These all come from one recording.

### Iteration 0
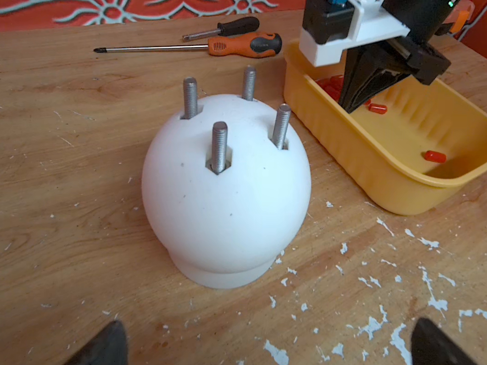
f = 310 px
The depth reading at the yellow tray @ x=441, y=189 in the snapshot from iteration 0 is 254 mm.

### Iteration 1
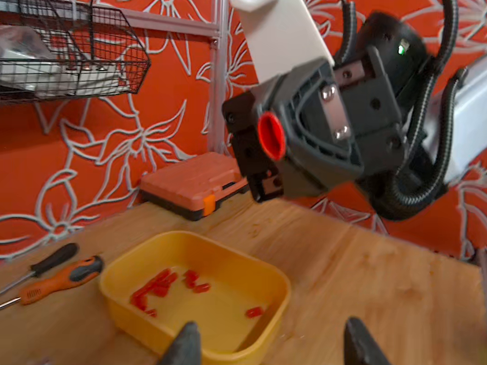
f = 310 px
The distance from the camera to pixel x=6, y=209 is 569 mm.

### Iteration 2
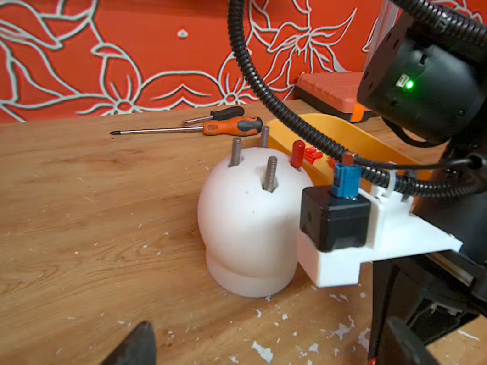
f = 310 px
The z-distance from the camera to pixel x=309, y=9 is 705 mm.
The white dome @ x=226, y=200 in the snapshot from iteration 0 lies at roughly 171 mm from the camera.
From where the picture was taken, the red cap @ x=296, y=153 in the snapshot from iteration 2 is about 272 mm away.
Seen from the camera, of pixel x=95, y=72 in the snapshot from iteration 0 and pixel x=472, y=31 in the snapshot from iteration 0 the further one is pixel x=472, y=31 in the snapshot from iteration 0.
